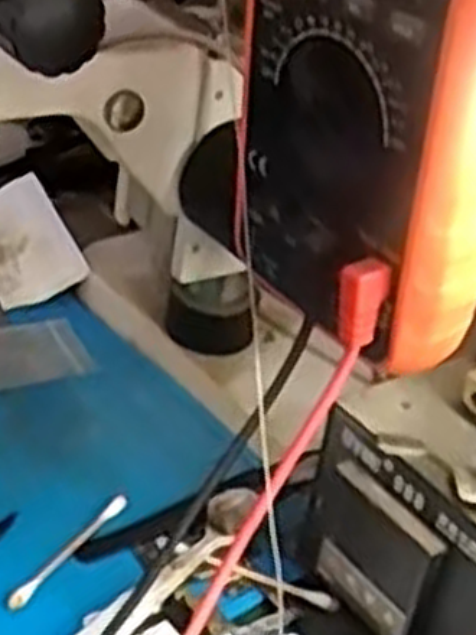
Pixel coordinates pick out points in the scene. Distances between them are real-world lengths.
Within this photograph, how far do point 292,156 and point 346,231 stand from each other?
0.033 metres

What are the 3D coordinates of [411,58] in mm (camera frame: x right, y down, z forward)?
(44, -65, 277)

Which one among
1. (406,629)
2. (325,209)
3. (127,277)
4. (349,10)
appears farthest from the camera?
(127,277)

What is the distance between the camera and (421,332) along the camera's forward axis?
1.043 ft

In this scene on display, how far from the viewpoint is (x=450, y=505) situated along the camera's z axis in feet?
1.190

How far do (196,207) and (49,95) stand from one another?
9.2 cm

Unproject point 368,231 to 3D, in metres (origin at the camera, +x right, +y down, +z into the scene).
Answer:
(0.036, -0.024, 0.313)

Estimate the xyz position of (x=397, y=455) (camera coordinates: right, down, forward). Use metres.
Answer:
(0.053, 0.045, 0.377)

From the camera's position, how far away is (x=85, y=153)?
0.690 metres

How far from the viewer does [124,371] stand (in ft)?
1.761

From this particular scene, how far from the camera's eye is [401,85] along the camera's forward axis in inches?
11.19

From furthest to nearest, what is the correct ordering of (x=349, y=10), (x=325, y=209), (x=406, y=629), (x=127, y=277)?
(x=127, y=277) → (x=406, y=629) → (x=325, y=209) → (x=349, y=10)

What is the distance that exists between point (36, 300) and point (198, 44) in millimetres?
202

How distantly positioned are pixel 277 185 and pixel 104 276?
24.5 cm

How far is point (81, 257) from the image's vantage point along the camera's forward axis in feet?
1.915

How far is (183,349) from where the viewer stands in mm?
544

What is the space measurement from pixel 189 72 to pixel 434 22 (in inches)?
6.60

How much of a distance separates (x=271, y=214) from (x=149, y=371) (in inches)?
8.12

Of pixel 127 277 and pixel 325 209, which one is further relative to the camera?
pixel 127 277

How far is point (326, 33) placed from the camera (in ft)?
0.988

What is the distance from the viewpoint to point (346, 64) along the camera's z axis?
0.986 feet

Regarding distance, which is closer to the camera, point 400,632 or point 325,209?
point 325,209

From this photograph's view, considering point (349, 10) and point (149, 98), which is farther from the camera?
point (149, 98)
